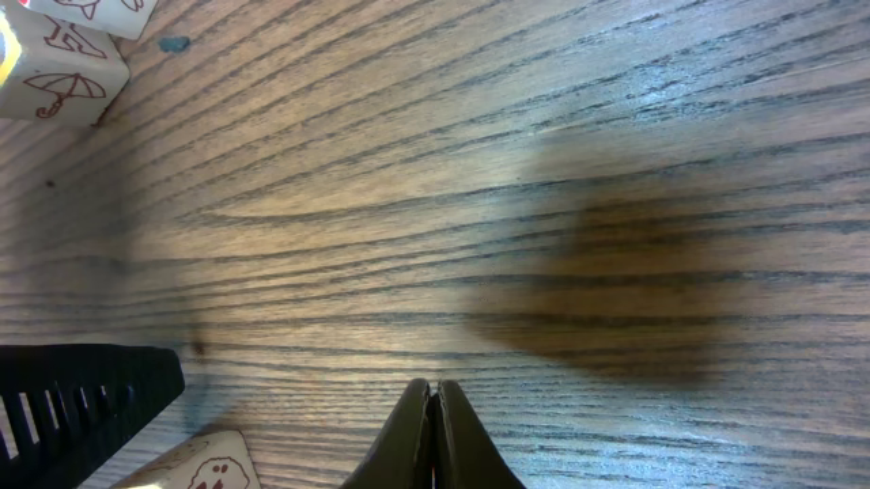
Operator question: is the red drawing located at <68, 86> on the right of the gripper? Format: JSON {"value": false}
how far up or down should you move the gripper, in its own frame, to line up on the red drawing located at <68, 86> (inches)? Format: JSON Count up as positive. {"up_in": 2.3}
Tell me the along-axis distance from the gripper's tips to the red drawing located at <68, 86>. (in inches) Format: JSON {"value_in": 2.9}
